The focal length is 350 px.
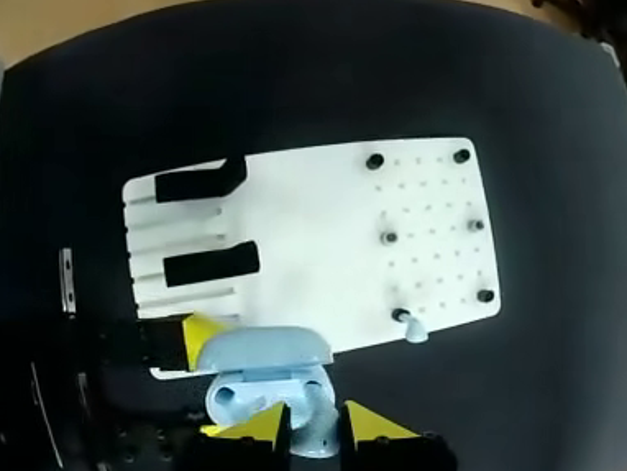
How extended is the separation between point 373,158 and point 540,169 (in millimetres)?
188

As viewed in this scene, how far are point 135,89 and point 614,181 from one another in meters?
0.538

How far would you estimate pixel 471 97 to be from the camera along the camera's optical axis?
0.294 metres

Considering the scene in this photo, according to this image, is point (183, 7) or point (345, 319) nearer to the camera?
point (345, 319)

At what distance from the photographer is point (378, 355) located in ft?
0.850

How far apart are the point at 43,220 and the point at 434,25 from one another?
0.416m

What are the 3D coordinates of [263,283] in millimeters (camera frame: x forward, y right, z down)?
(251, -37, 34)

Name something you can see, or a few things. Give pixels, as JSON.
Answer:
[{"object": "small light blue earbud", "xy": [314, 434]}]

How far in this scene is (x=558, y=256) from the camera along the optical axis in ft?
0.950

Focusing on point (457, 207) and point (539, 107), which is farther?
point (539, 107)

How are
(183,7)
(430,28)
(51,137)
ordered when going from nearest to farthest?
1. (51,137)
2. (183,7)
3. (430,28)

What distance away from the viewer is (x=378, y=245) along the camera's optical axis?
10.41 inches

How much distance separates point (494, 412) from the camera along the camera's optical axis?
26.6 cm

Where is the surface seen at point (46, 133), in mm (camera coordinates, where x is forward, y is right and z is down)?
(248, -251, -106)

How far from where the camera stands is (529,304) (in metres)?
0.280

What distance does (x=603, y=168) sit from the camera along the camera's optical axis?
313 millimetres

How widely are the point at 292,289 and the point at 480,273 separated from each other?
0.523 feet

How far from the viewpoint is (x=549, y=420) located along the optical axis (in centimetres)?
27.2
